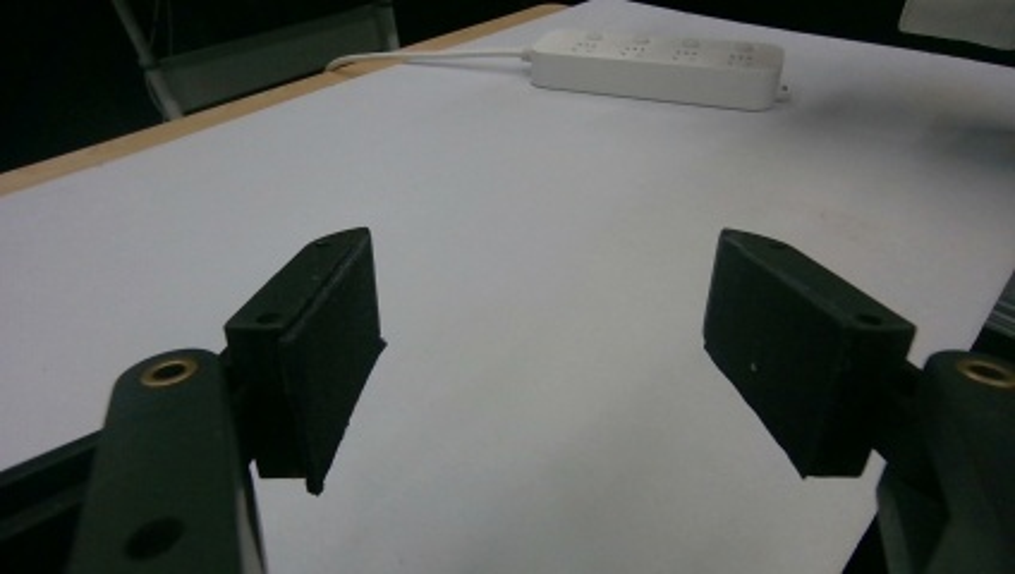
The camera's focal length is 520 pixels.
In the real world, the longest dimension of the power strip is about 201 mm.
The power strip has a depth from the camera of 406 mm.
